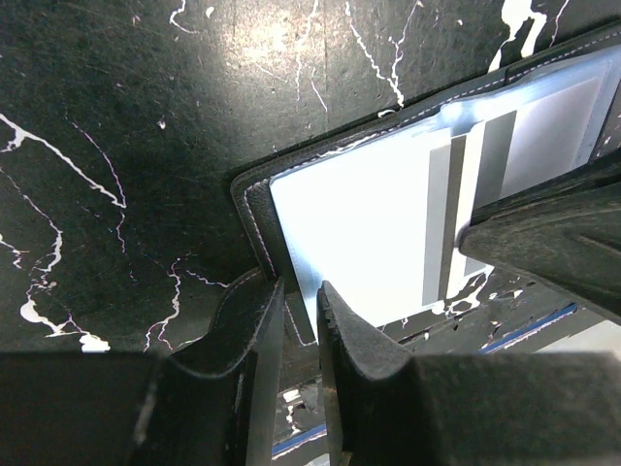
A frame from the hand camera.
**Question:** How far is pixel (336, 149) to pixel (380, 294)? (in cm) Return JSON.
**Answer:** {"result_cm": 7.8}

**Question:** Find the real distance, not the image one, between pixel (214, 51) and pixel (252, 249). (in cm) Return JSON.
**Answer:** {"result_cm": 6.6}

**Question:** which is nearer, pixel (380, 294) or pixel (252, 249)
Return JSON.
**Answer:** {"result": "pixel (252, 249)"}

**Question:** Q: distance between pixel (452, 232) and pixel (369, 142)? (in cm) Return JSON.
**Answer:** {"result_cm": 6.1}

